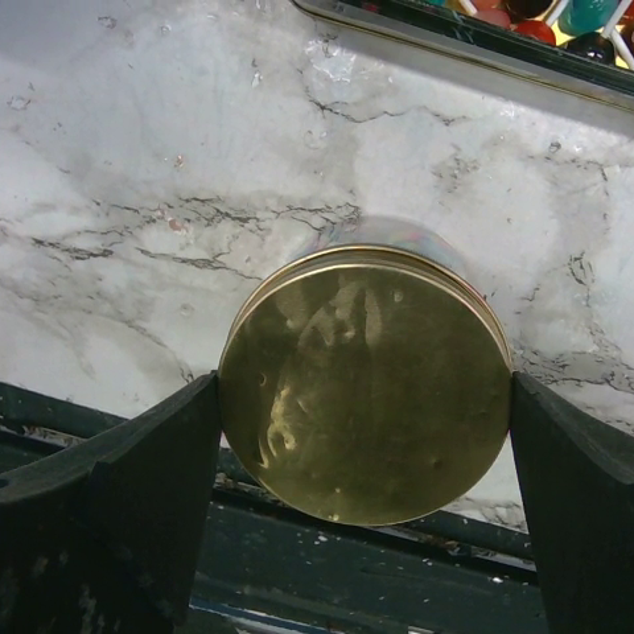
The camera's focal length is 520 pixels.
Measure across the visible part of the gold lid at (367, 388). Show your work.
Actual size ~ 8.3 cm
Opposite edges: (292, 260), (438, 508)
Size in pixels = sqrt((438 - 292)**2 + (508 - 260)**2) = 288 px
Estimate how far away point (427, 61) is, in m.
0.173
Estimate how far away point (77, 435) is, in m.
0.228
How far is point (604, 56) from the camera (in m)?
0.158
